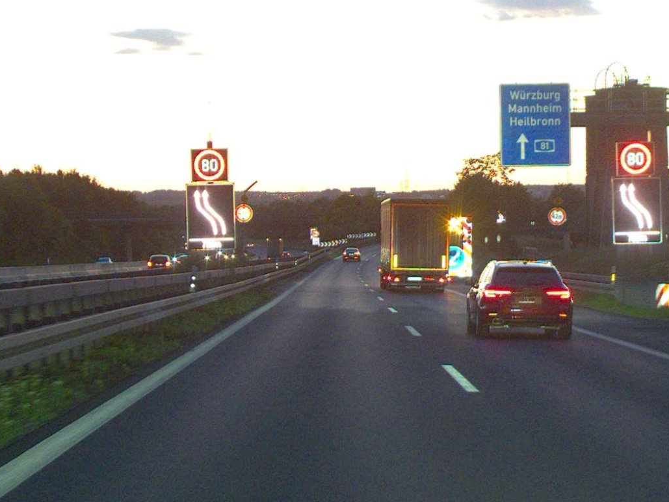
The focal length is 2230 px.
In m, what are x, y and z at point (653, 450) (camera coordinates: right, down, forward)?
(2.48, 1.54, 17.28)

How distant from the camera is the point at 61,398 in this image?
21.5 m

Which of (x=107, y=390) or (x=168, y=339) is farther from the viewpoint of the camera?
(x=168, y=339)

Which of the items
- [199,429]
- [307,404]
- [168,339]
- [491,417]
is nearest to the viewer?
[199,429]

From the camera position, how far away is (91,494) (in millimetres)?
14116

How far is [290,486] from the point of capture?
14385 millimetres

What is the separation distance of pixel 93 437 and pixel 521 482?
15.3 ft

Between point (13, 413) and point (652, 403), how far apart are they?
7236 mm

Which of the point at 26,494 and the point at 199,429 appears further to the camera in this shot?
the point at 199,429

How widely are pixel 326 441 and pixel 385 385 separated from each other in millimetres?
7596

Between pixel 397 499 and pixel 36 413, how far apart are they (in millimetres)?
7149

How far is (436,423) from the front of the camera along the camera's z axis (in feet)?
65.5

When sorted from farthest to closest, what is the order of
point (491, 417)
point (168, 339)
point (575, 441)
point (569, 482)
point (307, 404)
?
point (168, 339) → point (307, 404) → point (491, 417) → point (575, 441) → point (569, 482)

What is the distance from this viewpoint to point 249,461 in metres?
16.1

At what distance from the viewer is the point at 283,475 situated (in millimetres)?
15156

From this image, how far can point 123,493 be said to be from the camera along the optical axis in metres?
14.0

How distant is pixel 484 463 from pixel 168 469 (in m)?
2.27

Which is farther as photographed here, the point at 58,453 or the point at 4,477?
the point at 58,453

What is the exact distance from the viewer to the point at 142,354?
30.8m

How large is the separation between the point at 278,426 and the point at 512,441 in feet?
7.97

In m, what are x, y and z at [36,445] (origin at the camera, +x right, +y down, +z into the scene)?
(-2.32, 1.50, 17.36)

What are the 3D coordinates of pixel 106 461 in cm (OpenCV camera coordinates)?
(-164, 151, 1611)

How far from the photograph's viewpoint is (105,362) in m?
27.5
